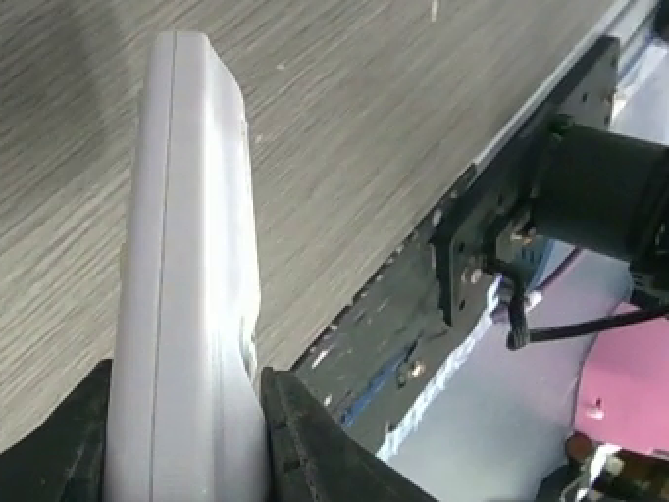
Please estimate how far the spot at pixel (403, 232) lies from the spot at pixel (550, 259). (in cm) -> 19.5 cm
Which is the more faraway one, the spot at pixel (499, 102) or the spot at pixel (146, 359)? -> the spot at pixel (499, 102)
Camera distance of the spot at pixel (346, 8) (cm)? -> 29.3 cm
What's the 3D distance the spot at pixel (146, 359) to the spot at pixel (446, 138) (cm)? -> 30.3 cm
The spot at pixel (320, 418) and the spot at pixel (403, 232): which is further from the camera? -> the spot at pixel (403, 232)
